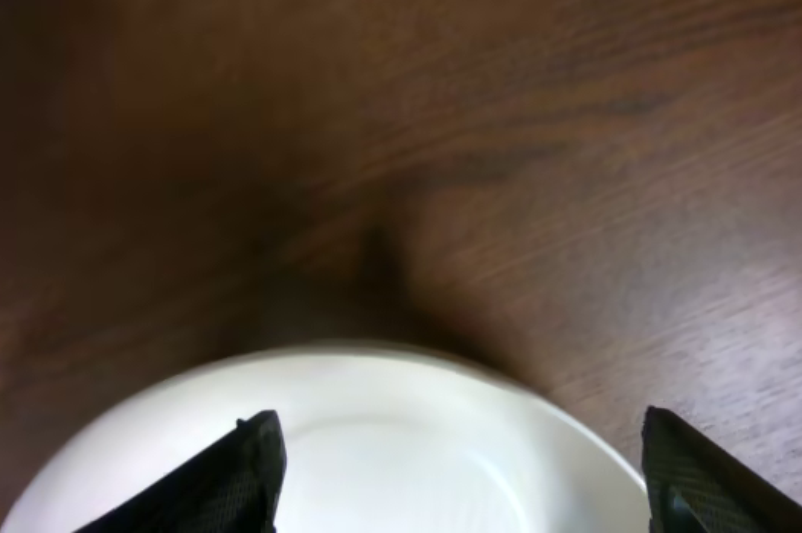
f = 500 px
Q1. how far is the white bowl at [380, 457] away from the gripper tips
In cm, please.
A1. Around 9.0 cm to the white bowl at [380, 457].

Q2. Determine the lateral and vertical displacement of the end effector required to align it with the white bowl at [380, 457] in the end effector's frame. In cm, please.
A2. Shift 2.5 cm left and 6.5 cm down.

